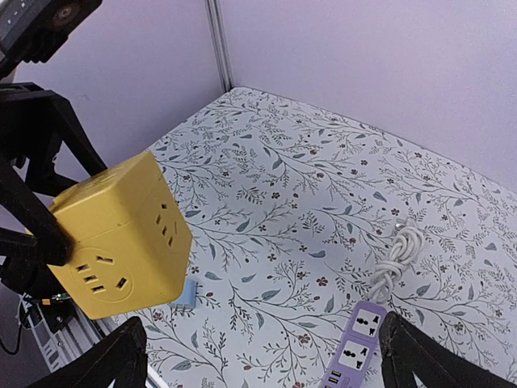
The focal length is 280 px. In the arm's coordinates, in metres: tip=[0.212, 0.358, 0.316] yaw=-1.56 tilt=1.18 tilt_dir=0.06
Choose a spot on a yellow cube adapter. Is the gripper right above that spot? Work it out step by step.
Yellow cube adapter: at (123, 220)
Spot straight below the gripper: (292, 381)
Gap right in the picture ≈ -0.048 m
Gap up in the picture ≈ 0.033 m
Picture right, in the arm's axes = (cos(yaw), sin(yaw)) = (cos(-1.56), sin(-1.56)) = (0.011, -1.000)
Picture up, in the arm's axes = (-sin(yaw), cos(yaw)) = (1.000, 0.011)
Move = gap right × picture right + gap up × picture up = -0.048 × (0.011, -1.000) + 0.033 × (1.000, 0.011) = (0.032, 0.048) m
Goal = tip + move = (0.212, 0.358) + (0.032, 0.048) = (0.244, 0.406) m
Length of the move = √(0.032² + 0.048²) = 0.058 m
Lined up (within 0.02 m)? 0.058 ≥ 0.02, so no
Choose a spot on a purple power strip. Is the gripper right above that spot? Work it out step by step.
Purple power strip: at (349, 364)
Spot straight below the gripper: (292, 381)
Gap right in the picture ≈ 0.077 m
Gap up in the picture ≈ 0.014 m
Picture right, in the arm's axes = (cos(yaw), sin(yaw)) = (cos(-1.56), sin(-1.56)) = (0.011, -1.000)
Picture up, in the arm's axes = (-sin(yaw), cos(yaw)) = (1.000, 0.011)
Move = gap right × picture right + gap up × picture up = 0.077 × (0.011, -1.000) + 0.014 × (1.000, 0.011) = (0.015, -0.077) m
Goal = tip + move = (0.212, 0.358) + (0.015, -0.077) = (0.227, 0.281) m
Length of the move = √(0.015² + (-0.077)²) = 0.078 m
Lined up (within 0.02 m)? 0.078 ≥ 0.02, so no
